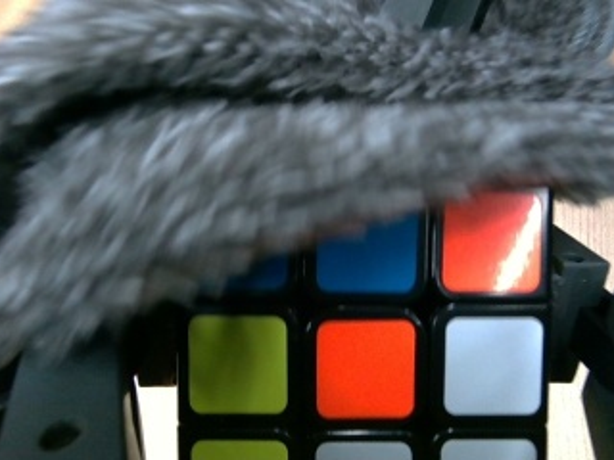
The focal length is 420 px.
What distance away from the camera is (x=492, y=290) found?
0.213ft

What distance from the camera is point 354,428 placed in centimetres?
6.7

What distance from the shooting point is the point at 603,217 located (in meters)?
0.18

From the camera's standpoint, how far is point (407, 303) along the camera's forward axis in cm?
6.6

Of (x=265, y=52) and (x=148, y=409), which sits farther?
(x=148, y=409)

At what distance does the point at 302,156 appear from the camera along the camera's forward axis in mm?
62

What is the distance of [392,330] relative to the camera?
0.07 metres

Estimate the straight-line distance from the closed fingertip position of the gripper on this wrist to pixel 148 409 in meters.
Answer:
0.14

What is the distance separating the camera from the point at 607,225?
0.17 metres

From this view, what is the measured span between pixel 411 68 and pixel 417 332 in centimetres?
4.2

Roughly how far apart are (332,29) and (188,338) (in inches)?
2.13

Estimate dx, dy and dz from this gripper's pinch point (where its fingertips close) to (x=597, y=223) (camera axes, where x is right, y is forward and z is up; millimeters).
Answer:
(113, 64, 5)

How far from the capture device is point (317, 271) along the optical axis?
2.62 inches

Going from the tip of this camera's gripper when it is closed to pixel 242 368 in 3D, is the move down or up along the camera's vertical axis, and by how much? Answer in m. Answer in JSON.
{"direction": "down", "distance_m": 0.020}

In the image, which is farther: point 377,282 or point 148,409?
point 148,409

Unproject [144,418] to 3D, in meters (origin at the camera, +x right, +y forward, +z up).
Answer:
(-0.071, 0.183, -0.083)

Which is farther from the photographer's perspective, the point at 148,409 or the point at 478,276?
the point at 148,409

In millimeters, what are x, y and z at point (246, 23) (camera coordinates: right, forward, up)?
(-9, 62, 31)

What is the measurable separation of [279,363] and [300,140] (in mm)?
35

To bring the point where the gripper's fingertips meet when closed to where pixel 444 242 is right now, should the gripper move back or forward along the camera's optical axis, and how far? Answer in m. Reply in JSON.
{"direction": "back", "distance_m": 0.046}

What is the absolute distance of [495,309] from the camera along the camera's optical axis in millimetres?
65

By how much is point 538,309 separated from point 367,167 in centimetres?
3.6

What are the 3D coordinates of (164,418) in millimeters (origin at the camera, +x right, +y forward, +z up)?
(-62, 182, -82)

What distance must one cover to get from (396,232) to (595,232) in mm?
154
